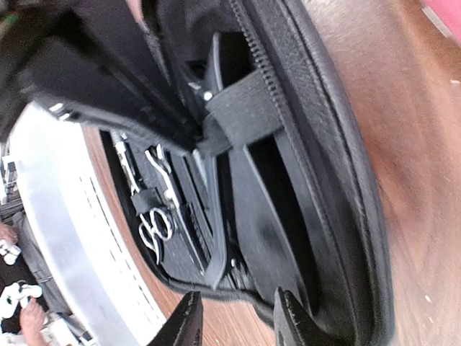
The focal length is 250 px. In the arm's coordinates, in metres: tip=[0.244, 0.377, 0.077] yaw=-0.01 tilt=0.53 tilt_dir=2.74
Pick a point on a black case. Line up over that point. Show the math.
Black case: at (284, 213)
Going straight down, the gripper lands at: (268, 263)
Offset right in the picture ~ 0.016 m
Offset up in the picture ~ 0.041 m
Picture right, in the arm's axes = (cos(yaw), sin(yaw)) = (cos(-0.01), sin(-0.01)) = (1.000, -0.010)
Picture up, in the arm's axes = (-sin(yaw), cos(yaw)) = (0.010, 1.000)
Move = offset right * picture right + offset up * picture up = 0.016 * (1.000, -0.010) + 0.041 * (0.010, 1.000) = (0.016, 0.041) m
Goal = tip + move = (0.244, 0.377) + (0.016, 0.041) = (0.260, 0.418) m
Distance to move = sqrt(0.016**2 + 0.041**2) = 0.044 m
Lined up already (within 0.02 m)? 0.044 >= 0.02, so no
